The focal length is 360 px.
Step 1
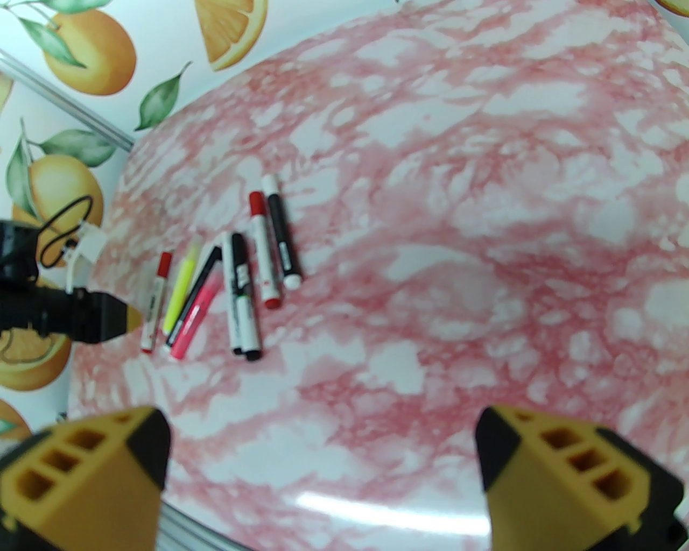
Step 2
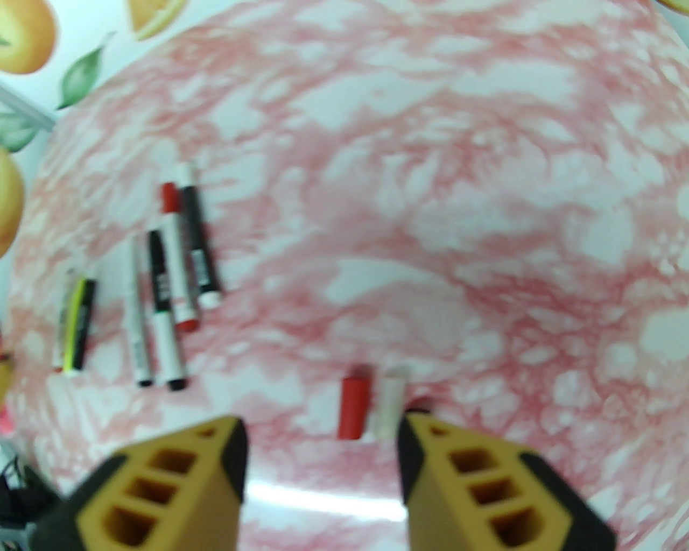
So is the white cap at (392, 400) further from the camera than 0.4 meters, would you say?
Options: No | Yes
No
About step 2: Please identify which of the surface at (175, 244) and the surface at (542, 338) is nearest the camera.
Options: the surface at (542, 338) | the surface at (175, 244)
the surface at (542, 338)
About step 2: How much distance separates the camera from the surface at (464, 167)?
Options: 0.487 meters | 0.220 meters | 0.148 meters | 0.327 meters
0.220 meters
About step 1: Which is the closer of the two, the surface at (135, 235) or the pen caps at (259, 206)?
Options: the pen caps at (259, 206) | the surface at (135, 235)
the pen caps at (259, 206)
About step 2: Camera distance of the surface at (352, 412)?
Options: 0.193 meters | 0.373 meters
0.193 meters
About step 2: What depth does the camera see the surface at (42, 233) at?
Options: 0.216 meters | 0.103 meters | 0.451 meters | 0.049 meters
0.451 meters
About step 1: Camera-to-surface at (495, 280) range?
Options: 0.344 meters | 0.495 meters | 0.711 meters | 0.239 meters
0.239 meters
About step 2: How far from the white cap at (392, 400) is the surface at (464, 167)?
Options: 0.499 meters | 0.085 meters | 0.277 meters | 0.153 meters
0.153 meters
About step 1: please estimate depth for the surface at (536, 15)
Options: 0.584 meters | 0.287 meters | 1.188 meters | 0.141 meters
0.287 meters
